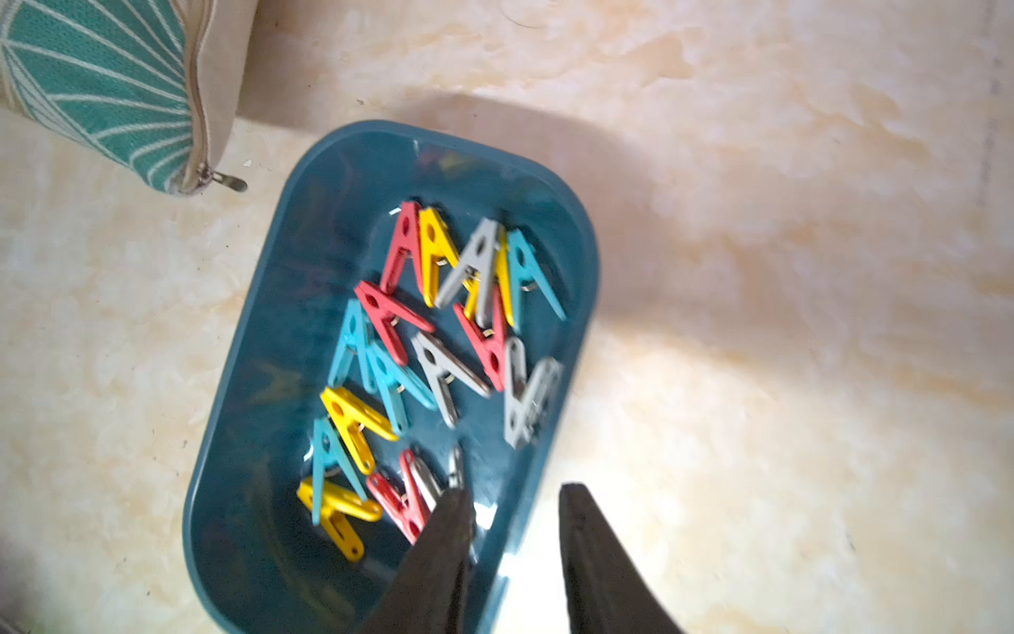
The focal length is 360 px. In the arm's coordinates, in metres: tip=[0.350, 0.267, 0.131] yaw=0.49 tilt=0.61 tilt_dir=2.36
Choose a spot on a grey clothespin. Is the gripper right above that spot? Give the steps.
Grey clothespin: pixel (529, 403)
Going straight down, the gripper lands at: (547, 457)
Offset right in the picture ≈ -0.013 m
Offset up in the picture ≈ 0.017 m
Picture right, in the arm's axes = (cos(yaw), sin(yaw)) = (cos(0.49), sin(0.49)) = (0.882, 0.471)
Picture up, in the arm's axes = (-sin(yaw), cos(yaw)) = (-0.471, 0.882)
Move = offset right × picture right + offset up × picture up = -0.013 × (0.882, 0.471) + 0.017 × (-0.471, 0.882) = (-0.019, 0.009) m
Target = tip + move = (0.350, 0.267) + (-0.019, 0.009) = (0.331, 0.276) m
Distance to move = √((-0.019)² + 0.009²) = 0.021 m
Lined up (within 0.02 m)? 0.021 ≥ 0.02, so no
